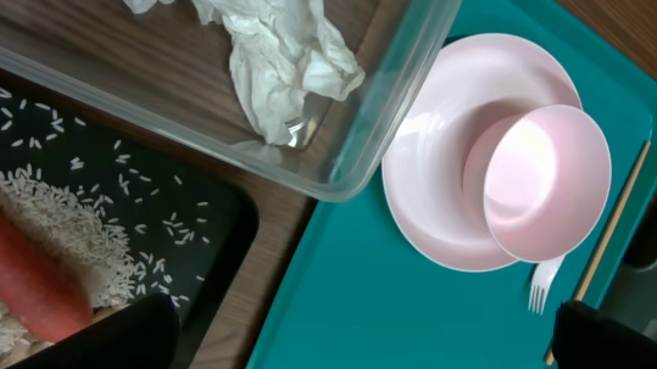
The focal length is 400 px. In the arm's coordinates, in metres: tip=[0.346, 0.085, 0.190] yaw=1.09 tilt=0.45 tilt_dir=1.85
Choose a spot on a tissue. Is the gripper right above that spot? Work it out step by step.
Tissue: at (294, 60)
Going straight down, the gripper lands at: (273, 181)
Offset right in the image ≈ 0.013 m
Offset up in the image ≈ 0.083 m
Image right, in the arm's axes = (cos(yaw), sin(yaw)) = (cos(1.09), sin(1.09)) = (0.462, 0.887)
Image up, in the arm's axes = (-sin(yaw), cos(yaw)) = (-0.887, 0.462)
Move = offset right × image right + offset up × image up = 0.013 × (0.462, 0.887) + 0.083 × (-0.887, 0.462) = (-0.068, 0.050) m
Goal = tip + move = (0.346, 0.085) + (-0.068, 0.050) = (0.278, 0.135) m
Distance to move = √((-0.068)² + 0.050²) = 0.084 m
Lined up (within 0.02 m)? 0.084 ≥ 0.02, so no
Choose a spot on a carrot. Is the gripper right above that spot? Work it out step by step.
Carrot: at (42, 294)
Going straight down, the gripper lands at: (273, 181)
Offset right in the image ≈ -0.135 m
Offset up in the image ≈ -0.056 m
Image right, in the arm's axes = (cos(yaw), sin(yaw)) = (cos(1.09), sin(1.09)) = (0.462, 0.887)
Image up, in the arm's axes = (-sin(yaw), cos(yaw)) = (-0.887, 0.462)
Move = offset right × image right + offset up × image up = -0.135 × (0.462, 0.887) + (-0.056) × (-0.887, 0.462) = (-0.013, -0.146) m
Goal = tip + move = (0.346, 0.085) + (-0.013, -0.146) = (0.333, -0.061) m
Distance to move = √((-0.013)² + (-0.146)²) = 0.147 m
Lined up (within 0.02 m)? 0.147 ≥ 0.02, so no
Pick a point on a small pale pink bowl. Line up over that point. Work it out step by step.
Small pale pink bowl: at (538, 172)
Going straight down, the gripper lands at: (273, 181)
Offset right in the image ≈ 0.225 m
Offset up in the image ≈ 0.000 m
Image right, in the arm's axes = (cos(yaw), sin(yaw)) = (cos(1.09), sin(1.09)) = (0.462, 0.887)
Image up, in the arm's axes = (-sin(yaw), cos(yaw)) = (-0.887, 0.462)
Move = offset right × image right + offset up × image up = 0.225 × (0.462, 0.887) + 0.000 × (-0.887, 0.462) = (0.104, 0.200) m
Goal = tip + move = (0.346, 0.085) + (0.104, 0.200) = (0.450, 0.285) m
Distance to move = √(0.104² + 0.200²) = 0.225 m
Lined up to begin with (within 0.02 m)? 0.225 ≥ 0.02, so no
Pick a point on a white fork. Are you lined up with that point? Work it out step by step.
White fork: at (538, 300)
Going straight down, the gripper lands at: (273, 181)
Offset right in the image ≈ 0.236 m
Offset up in the image ≈ -0.121 m
Image right, in the arm's axes = (cos(yaw), sin(yaw)) = (cos(1.09), sin(1.09)) = (0.462, 0.887)
Image up, in the arm's axes = (-sin(yaw), cos(yaw)) = (-0.887, 0.462)
Move = offset right × image right + offset up × image up = 0.236 × (0.462, 0.887) + (-0.121) × (-0.887, 0.462) = (0.216, 0.153) m
Goal = tip + move = (0.346, 0.085) + (0.216, 0.153) = (0.562, 0.238) m
Distance to move = √(0.216² + 0.153²) = 0.265 m
Lined up (within 0.02 m)? 0.265 ≥ 0.02, so no
